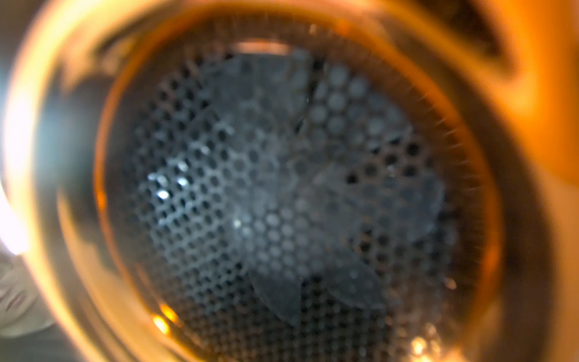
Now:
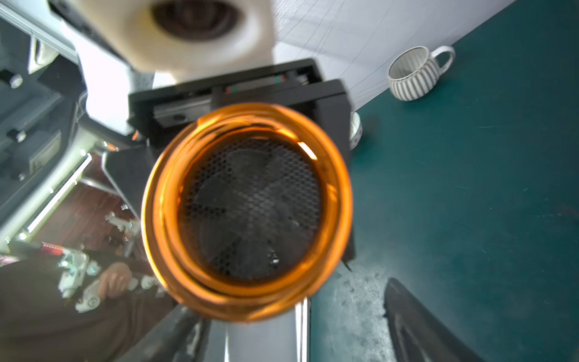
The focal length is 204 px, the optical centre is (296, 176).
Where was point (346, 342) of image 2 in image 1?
out of view
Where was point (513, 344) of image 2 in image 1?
out of view
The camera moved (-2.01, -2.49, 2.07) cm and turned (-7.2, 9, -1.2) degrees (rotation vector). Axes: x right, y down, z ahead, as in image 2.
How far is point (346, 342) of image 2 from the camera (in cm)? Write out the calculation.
Same point in image 1: out of view, so can't triangulate
Estimated depth ≈ 35.8 cm
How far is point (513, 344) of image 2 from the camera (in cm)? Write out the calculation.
Same point in image 1: out of view, so can't triangulate
Estimated depth ≈ 23.7 cm
